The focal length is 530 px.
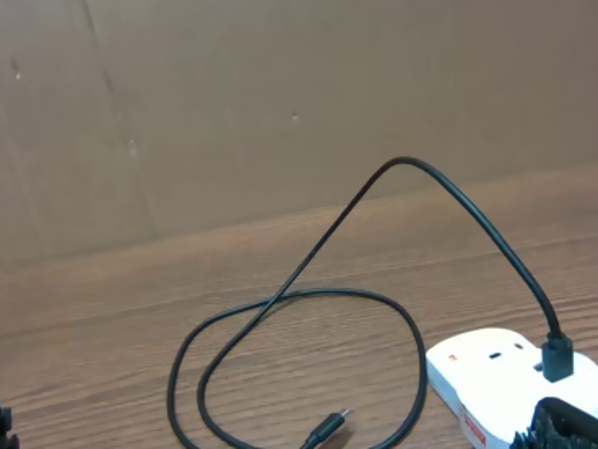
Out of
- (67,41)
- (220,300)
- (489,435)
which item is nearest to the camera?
(489,435)

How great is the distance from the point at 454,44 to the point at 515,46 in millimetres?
65

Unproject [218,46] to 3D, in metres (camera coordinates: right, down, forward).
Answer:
(-0.086, -0.190, 0.559)

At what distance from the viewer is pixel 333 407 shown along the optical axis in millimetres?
343

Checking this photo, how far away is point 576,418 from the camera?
84 mm

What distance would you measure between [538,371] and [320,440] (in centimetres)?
12.5

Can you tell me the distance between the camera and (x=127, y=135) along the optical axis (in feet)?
1.957

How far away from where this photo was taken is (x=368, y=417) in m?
0.331

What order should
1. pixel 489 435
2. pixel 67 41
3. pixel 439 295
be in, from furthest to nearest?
pixel 67 41 → pixel 439 295 → pixel 489 435

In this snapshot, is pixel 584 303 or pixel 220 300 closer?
pixel 584 303

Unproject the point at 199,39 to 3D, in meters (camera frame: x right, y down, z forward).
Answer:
(-0.106, -0.196, 0.556)

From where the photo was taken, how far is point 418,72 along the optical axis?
0.574 meters

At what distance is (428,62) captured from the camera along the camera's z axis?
571 millimetres

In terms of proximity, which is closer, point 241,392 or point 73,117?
point 241,392

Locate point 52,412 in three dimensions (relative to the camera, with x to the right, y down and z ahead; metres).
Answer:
(-0.186, 0.142, 0.387)

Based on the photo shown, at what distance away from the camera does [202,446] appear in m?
0.332

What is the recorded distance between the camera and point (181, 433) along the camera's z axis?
0.341 m

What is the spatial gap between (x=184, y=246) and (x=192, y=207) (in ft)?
0.175

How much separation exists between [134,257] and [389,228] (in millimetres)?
292

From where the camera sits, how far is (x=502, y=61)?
57.2cm

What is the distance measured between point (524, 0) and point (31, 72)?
528mm

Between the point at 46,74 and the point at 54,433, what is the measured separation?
0.389 metres

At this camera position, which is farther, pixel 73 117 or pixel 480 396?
pixel 73 117
